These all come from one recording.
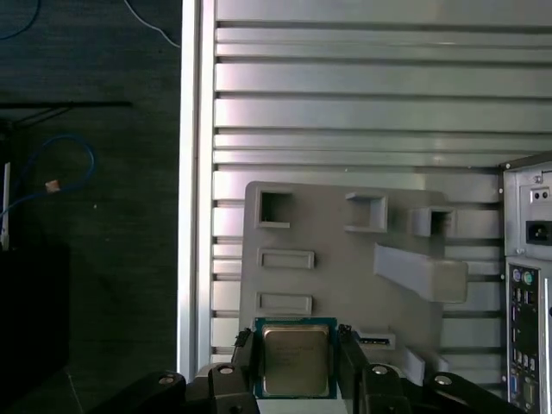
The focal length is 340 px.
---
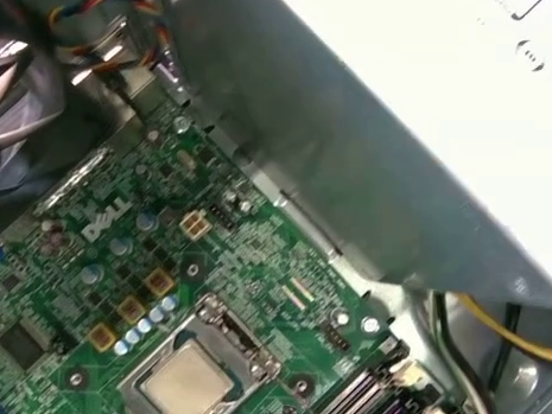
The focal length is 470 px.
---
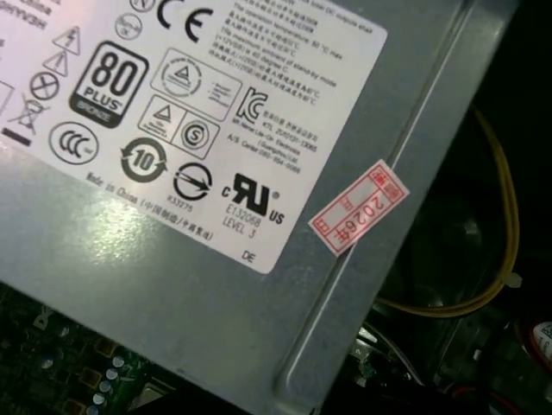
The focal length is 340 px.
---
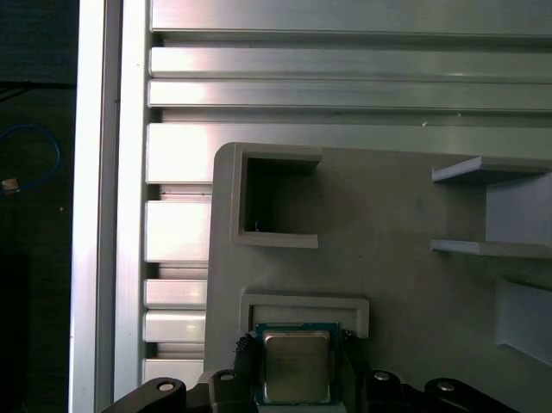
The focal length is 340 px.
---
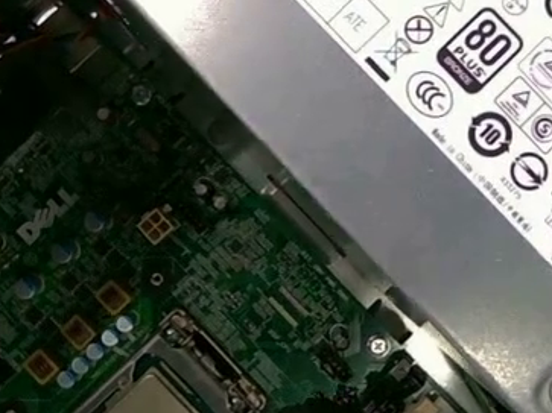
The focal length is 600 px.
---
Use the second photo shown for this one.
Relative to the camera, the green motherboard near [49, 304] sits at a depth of 21.6 centimetres.
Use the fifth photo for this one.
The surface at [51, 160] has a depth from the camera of 23.3 centimetres.
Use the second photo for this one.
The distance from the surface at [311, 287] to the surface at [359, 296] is 2.4 centimetres.
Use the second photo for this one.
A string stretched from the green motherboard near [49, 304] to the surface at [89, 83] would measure 10.5 centimetres.
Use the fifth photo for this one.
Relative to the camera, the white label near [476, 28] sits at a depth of 9.2 centimetres.
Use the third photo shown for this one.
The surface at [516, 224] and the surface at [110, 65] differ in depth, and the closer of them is the surface at [110, 65].
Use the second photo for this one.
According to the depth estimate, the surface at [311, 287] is 22.7 centimetres from the camera.
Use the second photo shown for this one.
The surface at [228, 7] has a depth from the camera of 11.6 centimetres.
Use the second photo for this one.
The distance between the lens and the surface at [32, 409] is 20.9 centimetres.
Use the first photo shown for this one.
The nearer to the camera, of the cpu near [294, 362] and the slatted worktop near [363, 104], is the cpu.
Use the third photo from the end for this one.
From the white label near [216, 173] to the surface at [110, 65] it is 2.4 centimetres.
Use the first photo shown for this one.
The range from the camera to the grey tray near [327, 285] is 36.5 centimetres.
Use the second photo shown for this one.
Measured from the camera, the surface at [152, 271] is 21.8 centimetres away.
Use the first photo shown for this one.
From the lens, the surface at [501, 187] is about 37.3 centimetres away.
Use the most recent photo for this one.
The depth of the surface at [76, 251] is 23.4 centimetres.
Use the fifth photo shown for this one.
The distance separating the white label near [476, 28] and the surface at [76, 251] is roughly 18.4 centimetres.
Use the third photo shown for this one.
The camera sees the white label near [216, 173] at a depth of 5.2 centimetres.
